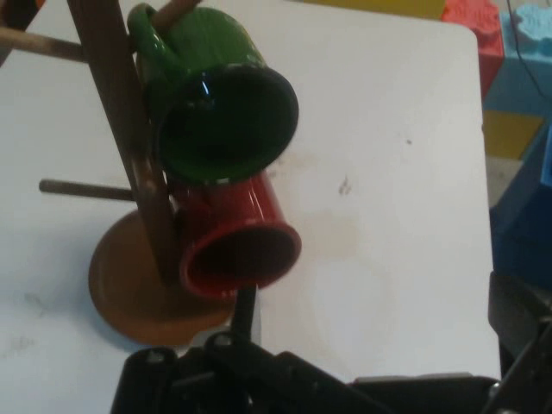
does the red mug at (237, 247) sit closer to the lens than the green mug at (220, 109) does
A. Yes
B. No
B
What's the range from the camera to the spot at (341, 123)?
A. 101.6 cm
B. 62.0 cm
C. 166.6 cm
B
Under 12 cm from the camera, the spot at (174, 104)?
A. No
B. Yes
A
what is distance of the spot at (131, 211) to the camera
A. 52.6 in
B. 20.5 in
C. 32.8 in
B
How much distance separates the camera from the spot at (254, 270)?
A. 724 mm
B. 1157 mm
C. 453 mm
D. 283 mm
C
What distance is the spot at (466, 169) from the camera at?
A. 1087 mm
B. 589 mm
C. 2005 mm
B
